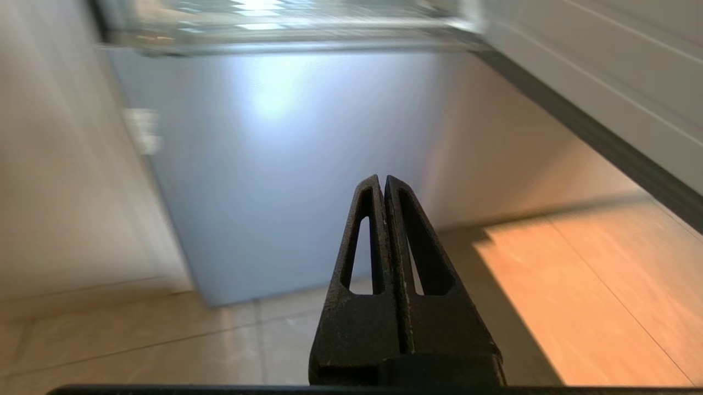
Q: Quick one: pixel column 474, row 59 nearer the lens than the tiled floor seen at column 576, row 297?
A: Yes
Q: Let me know whether pixel column 452, row 232 is farther from the camera than 30 inches.
A: Yes
Q: What is the distance between the camera and pixel column 659, row 178 in inches?
A: Around 14.7 inches
Q: Please report the distance between the lens and pixel column 268, row 300. Use inches.
A: Around 42.6 inches
Q: From the camera, how far is pixel column 521, row 355 in inches?
A: Around 40.8 inches
Q: How far does the camera sit from pixel column 421, row 173 in inches?
A: Around 35.1 inches
